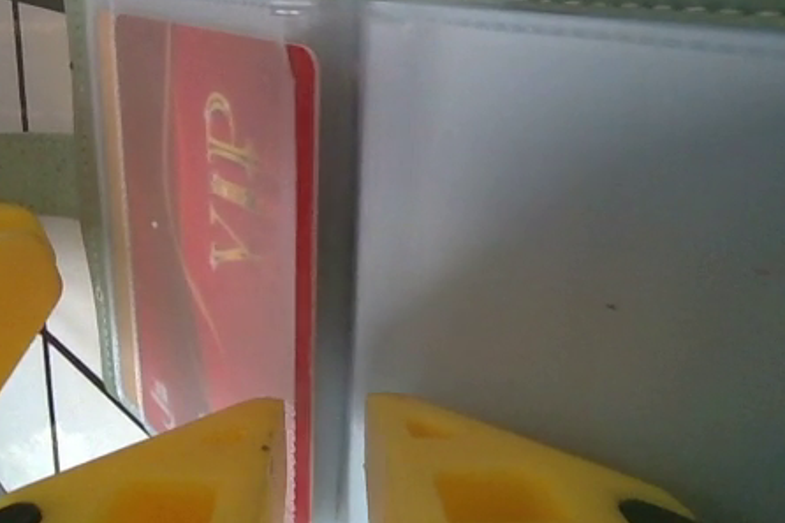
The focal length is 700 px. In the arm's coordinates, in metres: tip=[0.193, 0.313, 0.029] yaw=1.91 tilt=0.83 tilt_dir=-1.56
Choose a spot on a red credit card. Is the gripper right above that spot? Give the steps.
Red credit card: pixel (219, 106)
Going straight down, the gripper lands at: (357, 413)
Error right in the image ~ -0.023 m
Error up in the image ~ 0.042 m
Image right, in the arm's axes = (cos(yaw), sin(yaw)) = (cos(1.91), sin(1.91)) = (-0.333, 0.943)
Image up, in the arm's axes = (-sin(yaw), cos(yaw)) = (-0.943, -0.333)
Move = error right * image right + error up * image up = -0.023 * (-0.333, 0.943) + 0.042 * (-0.943, -0.333) = (-0.032, -0.036) m
New position = tip + move = (0.193, 0.313) + (-0.032, -0.036) = (0.161, 0.277) m
Length of the move = sqrt((-0.032)**2 + (-0.036)**2) = 0.048 m
Lined up (within 0.02 m)? 0.048 >= 0.02, so no
